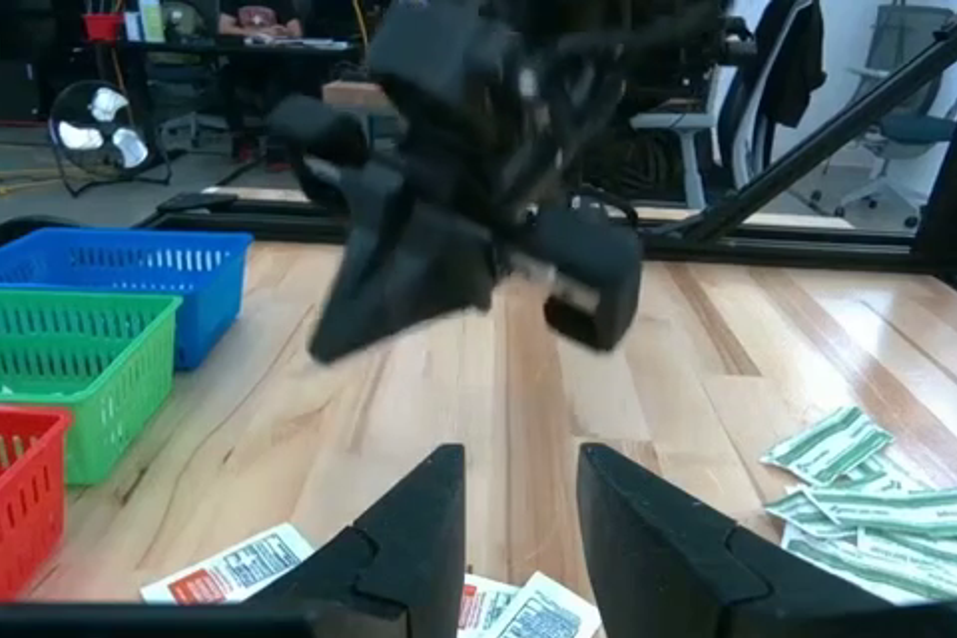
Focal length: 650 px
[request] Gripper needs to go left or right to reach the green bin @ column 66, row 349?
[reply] Left.
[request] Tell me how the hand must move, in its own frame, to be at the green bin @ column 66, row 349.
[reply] Left: 9.5 in, down: 2.5 in, forward: 9.9 in.
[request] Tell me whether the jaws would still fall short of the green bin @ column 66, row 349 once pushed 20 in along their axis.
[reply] No
